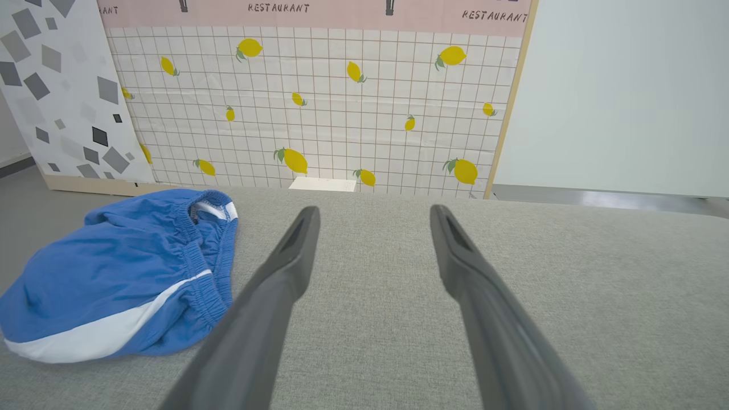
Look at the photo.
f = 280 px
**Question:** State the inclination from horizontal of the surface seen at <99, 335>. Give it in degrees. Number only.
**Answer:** 31

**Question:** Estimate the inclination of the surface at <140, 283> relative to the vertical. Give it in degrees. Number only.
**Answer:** 60

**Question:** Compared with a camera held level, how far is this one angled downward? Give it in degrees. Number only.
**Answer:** 31

